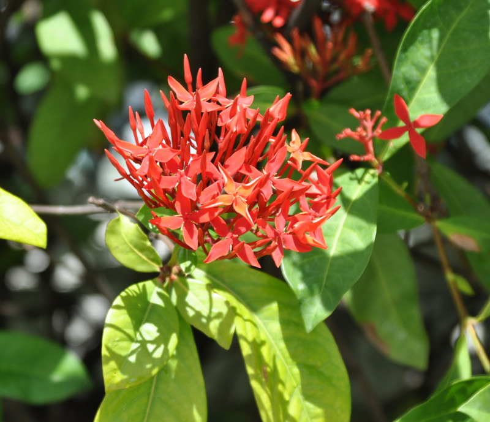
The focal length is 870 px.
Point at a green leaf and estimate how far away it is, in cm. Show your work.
Position in the image: (341, 252)
Endpoints: (304, 323), (374, 171)
Size in pixels = sqrt((374 - 304)**2 + (323 - 171)**2) = 167 px
Physical size ~ 6.2 cm
Distance = focal length * physical size / size in pixels = 870 * 6.2 / 167 = 32.3 cm
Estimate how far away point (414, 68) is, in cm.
34.5
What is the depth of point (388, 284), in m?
0.421
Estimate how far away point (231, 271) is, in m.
0.343
